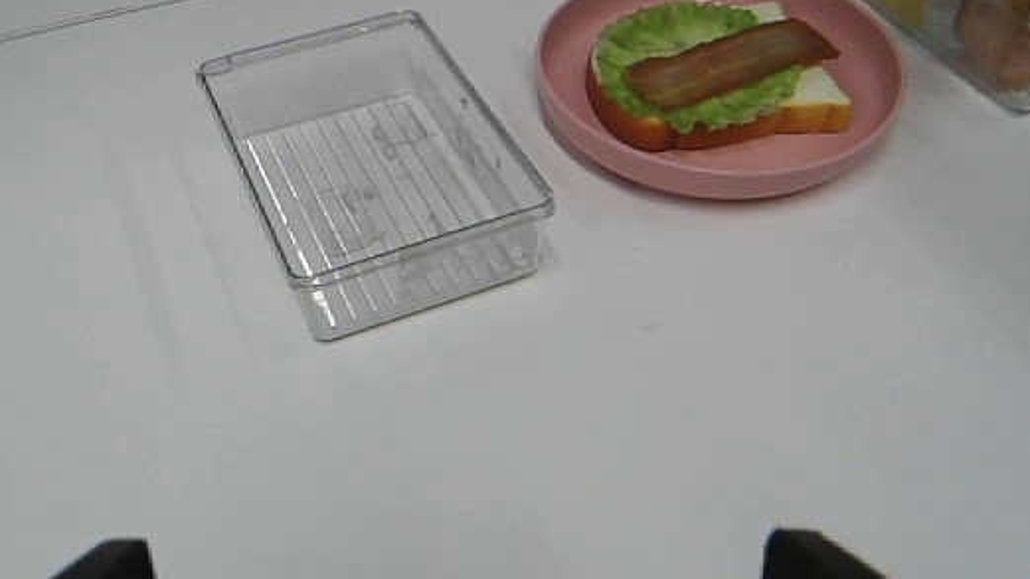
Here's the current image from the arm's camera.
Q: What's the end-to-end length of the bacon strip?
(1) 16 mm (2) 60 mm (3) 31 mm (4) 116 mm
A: (4)
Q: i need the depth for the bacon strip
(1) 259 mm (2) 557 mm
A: (2)
